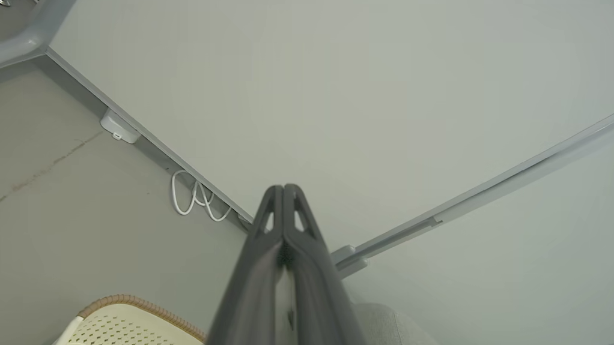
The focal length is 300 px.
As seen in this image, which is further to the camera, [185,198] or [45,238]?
[185,198]

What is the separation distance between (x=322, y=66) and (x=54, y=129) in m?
0.60

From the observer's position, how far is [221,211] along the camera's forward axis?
35.30 inches

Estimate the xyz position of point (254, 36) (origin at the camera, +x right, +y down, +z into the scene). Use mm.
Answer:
(-108, -282, 602)

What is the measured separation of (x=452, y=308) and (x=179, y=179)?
107.8 cm

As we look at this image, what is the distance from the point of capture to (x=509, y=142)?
747 millimetres

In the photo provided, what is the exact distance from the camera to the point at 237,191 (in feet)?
2.69

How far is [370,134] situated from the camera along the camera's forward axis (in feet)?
2.39

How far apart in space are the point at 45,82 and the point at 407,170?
0.91m

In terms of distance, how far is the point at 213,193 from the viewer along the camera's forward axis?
0.90 metres

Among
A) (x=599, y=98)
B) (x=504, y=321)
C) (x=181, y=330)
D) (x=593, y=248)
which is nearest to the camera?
(x=181, y=330)

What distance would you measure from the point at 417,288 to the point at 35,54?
127.4 cm

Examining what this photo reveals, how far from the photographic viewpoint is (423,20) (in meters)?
0.59

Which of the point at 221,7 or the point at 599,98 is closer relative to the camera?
the point at 221,7

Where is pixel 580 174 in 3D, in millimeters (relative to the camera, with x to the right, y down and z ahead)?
(728, 6, 788)

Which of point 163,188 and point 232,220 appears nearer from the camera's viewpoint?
point 163,188

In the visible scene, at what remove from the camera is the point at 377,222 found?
0.89m

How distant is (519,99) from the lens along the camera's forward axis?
2.244 feet

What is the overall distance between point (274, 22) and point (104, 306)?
0.56 m

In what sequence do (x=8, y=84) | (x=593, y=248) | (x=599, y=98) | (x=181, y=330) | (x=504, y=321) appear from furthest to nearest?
(x=504, y=321) → (x=593, y=248) → (x=599, y=98) → (x=8, y=84) → (x=181, y=330)

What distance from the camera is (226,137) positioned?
2.382 ft

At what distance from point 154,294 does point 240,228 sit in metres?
0.36

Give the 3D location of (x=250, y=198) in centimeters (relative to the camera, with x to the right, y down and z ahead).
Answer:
(-16.0, 7.4, 83.3)
